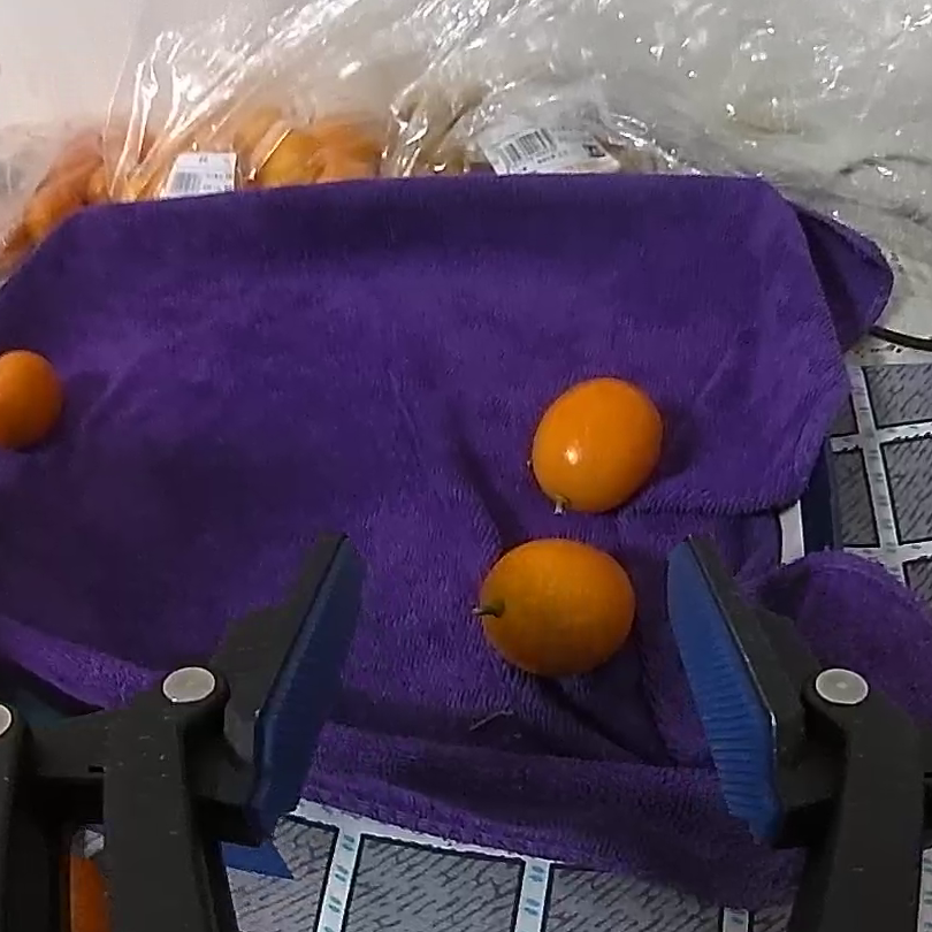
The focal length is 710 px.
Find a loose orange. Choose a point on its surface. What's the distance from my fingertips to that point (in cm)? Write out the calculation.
Where the fingertips would meet: at (519, 563), depth: about 12.9 cm
Loose orange: at (556, 606), depth: about 13.9 cm
Forward = object depth - fingertip depth = 13.9 - 12.9 = 1.0 cm
Right of the fingertips: about 0.8 cm
Down from the fingertips: about 1.2 cm
Straight-line distance = sqrt(forward^2 + right^2 + down^2) = sqrt(1.0^2 + 0.8^2 + 1.2^2) = 1.8 cm
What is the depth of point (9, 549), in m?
0.195
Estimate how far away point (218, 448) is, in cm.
22.1
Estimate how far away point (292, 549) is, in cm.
18.9
